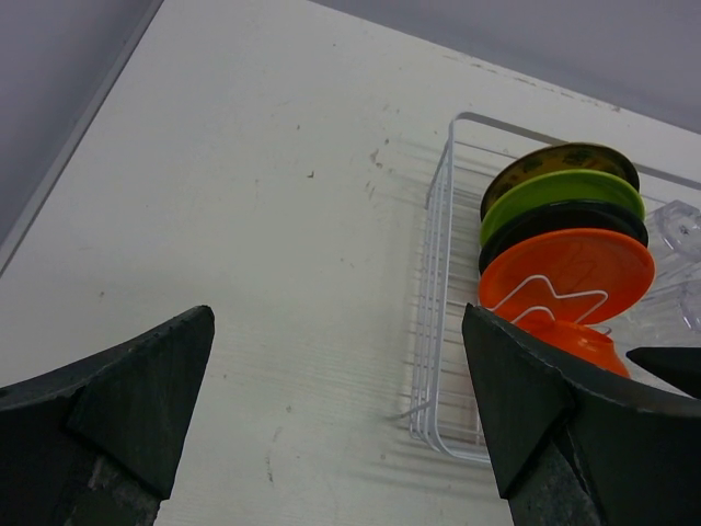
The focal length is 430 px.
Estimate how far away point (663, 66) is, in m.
0.61
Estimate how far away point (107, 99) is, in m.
0.46
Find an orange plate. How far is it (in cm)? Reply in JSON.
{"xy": [583, 260], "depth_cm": 36.7}
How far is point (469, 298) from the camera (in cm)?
45.8
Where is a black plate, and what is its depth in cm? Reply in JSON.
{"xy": [583, 213], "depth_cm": 35.5}
